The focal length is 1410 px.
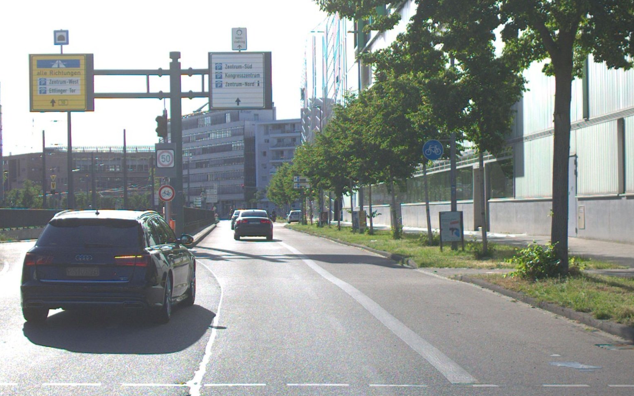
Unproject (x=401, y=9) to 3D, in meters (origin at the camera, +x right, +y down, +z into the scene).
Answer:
(1.61, -3.55, 26.69)

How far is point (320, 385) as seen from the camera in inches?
487

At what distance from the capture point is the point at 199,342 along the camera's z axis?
1618 centimetres

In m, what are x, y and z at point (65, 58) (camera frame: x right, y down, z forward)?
(-10.06, -5.52, 56.11)

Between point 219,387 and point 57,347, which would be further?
point 57,347

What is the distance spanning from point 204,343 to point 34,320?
2.47 metres

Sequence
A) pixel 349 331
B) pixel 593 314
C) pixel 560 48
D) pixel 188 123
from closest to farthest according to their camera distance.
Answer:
1. pixel 349 331
2. pixel 593 314
3. pixel 560 48
4. pixel 188 123

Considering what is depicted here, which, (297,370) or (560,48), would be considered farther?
(560,48)

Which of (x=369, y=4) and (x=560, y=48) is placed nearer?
(x=560, y=48)

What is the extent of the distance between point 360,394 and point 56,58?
46155 mm

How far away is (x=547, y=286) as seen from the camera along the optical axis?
78.1 feet

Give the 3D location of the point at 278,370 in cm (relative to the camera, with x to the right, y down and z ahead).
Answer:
(-37, 164, 1344)

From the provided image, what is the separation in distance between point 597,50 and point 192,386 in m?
12.3

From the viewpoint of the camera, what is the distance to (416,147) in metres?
46.0

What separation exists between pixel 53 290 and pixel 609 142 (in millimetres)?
30063

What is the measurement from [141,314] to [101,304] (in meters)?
0.52

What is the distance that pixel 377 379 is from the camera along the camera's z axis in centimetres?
1276

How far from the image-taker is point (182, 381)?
12504 mm

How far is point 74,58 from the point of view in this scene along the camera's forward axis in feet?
184

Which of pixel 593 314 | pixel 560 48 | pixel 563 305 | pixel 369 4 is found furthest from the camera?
pixel 369 4

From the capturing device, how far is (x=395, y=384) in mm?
12516

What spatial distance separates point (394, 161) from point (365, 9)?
2798 cm

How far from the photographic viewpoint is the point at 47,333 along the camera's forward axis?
1699 cm
